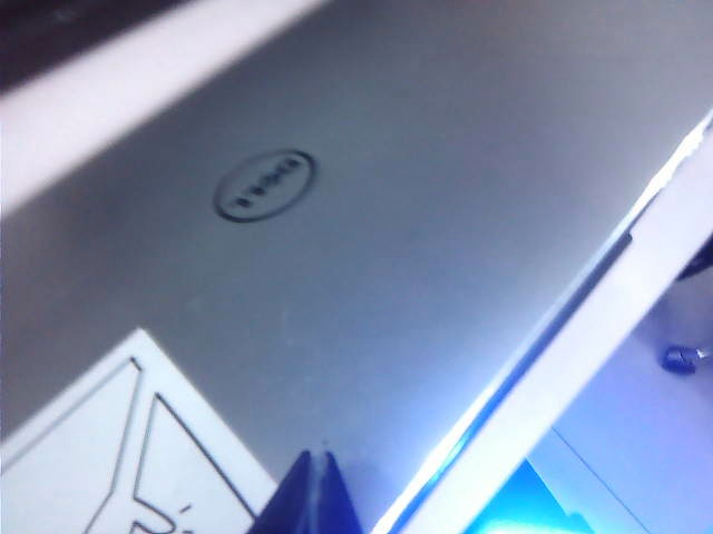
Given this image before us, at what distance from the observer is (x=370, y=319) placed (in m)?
0.143

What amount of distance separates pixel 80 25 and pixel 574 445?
43.79 inches

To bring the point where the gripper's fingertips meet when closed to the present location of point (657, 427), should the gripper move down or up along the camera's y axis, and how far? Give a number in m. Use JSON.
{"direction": "down", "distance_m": 0.317}

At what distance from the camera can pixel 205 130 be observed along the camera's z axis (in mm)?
235

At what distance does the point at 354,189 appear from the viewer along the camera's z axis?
0.179m

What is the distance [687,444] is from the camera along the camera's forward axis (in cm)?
114.7

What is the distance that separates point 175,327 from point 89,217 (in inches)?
3.45

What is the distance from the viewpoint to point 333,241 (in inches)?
6.53

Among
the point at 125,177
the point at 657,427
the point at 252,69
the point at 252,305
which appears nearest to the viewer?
the point at 252,305

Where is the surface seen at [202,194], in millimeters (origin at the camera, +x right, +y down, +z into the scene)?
(-66, -30, 203)

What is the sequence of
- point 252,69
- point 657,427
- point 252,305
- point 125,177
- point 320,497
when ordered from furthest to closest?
point 657,427 → point 252,69 → point 125,177 → point 252,305 → point 320,497

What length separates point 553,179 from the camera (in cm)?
15.7

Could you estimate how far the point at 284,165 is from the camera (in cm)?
19.9

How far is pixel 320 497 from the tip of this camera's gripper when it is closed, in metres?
0.013

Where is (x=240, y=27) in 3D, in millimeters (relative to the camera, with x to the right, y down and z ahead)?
(-72, -138, 291)

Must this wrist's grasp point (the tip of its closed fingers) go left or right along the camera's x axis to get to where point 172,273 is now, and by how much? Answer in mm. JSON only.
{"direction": "left", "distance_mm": 59}

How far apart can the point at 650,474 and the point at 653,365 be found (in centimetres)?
23.6

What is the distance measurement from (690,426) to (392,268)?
4.247 feet

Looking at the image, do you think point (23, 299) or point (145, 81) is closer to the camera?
point (23, 299)

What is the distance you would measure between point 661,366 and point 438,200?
3.977ft

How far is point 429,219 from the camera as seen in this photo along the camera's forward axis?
0.525 ft

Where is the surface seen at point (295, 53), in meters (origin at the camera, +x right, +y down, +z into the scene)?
(-0.036, -0.110, 0.260)

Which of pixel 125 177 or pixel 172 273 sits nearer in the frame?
pixel 172 273

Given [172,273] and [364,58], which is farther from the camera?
[364,58]

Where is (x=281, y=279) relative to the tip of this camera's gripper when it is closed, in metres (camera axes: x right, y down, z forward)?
(-0.018, -0.034, 0.067)

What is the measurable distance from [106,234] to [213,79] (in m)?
0.113

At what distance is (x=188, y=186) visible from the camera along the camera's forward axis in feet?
0.685
